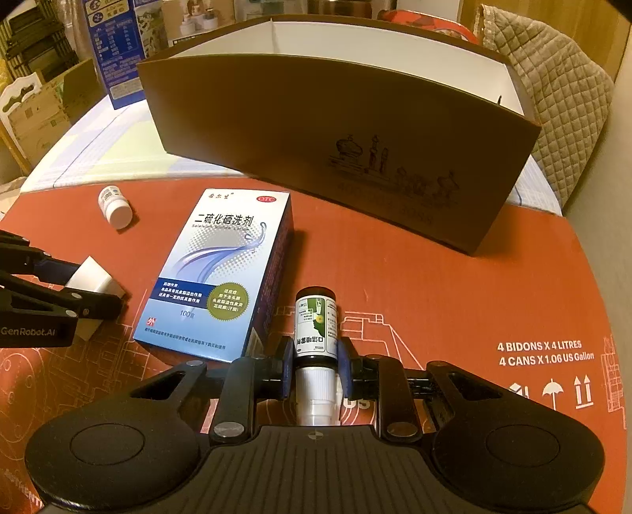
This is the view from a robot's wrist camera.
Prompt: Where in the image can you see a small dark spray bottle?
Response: [316, 324]

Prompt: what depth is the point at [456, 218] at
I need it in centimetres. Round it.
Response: 19 centimeters

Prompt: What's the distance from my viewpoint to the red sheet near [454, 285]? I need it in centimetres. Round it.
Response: 20 centimeters

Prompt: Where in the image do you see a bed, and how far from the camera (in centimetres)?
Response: I can't find the bed in this picture.

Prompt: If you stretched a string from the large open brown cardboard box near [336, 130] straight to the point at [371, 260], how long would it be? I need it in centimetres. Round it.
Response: 9 centimeters

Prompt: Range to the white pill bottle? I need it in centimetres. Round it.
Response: 22 centimeters

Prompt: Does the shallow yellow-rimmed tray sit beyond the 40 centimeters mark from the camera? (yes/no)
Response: This image doesn't seem to have a shallow yellow-rimmed tray in it.

